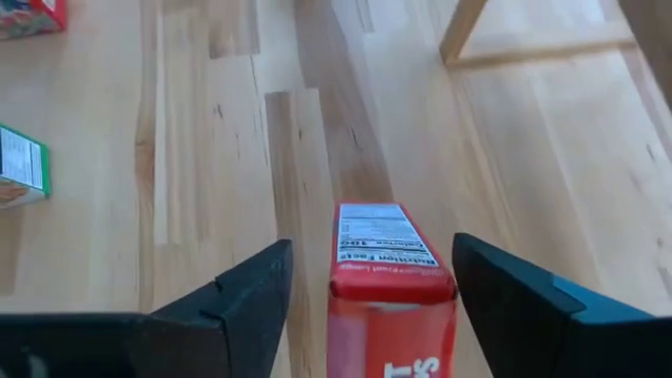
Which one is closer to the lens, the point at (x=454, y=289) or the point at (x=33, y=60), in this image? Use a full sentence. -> Between the point at (x=454, y=289) and the point at (x=33, y=60), the one more in the foreground is the point at (x=454, y=289).
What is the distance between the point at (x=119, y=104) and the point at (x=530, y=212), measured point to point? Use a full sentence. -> The segment joining the point at (x=119, y=104) and the point at (x=530, y=212) has a length of 33.5 cm.
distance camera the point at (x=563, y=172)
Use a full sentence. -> From where the picture was taken, the point at (x=563, y=172) is about 26.4 cm away.
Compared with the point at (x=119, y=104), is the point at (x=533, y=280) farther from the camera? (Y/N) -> N.
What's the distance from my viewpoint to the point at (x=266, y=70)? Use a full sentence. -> Relative to the camera, the point at (x=266, y=70) sits at a depth of 28.5 cm.
